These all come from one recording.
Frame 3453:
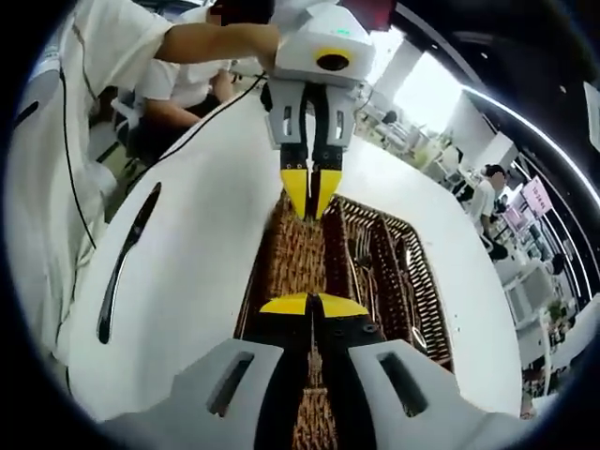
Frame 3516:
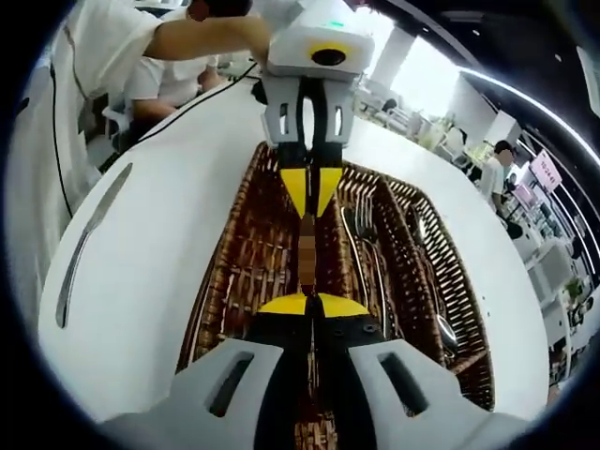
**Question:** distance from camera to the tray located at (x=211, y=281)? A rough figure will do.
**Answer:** About 9 cm

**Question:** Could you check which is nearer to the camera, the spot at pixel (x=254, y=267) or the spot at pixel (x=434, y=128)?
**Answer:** The spot at pixel (x=254, y=267)

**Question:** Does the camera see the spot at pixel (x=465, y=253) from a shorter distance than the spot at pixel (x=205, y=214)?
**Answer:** No

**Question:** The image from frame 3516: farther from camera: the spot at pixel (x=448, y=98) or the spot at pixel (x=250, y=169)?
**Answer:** The spot at pixel (x=448, y=98)

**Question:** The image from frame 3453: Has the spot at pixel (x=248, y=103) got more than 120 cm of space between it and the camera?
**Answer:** No

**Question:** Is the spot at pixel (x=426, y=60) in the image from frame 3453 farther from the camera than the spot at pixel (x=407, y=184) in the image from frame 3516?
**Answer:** Yes

